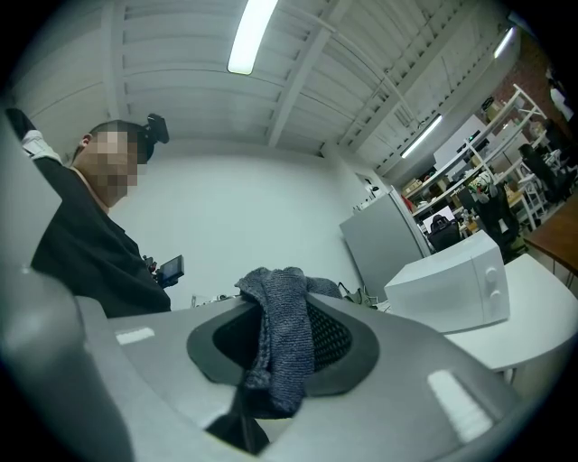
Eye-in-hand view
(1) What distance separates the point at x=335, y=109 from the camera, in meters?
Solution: 1.26 meters.
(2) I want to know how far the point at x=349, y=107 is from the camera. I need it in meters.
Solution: 1.25 meters.
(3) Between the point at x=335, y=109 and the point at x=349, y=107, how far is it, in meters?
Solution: 0.21 meters.
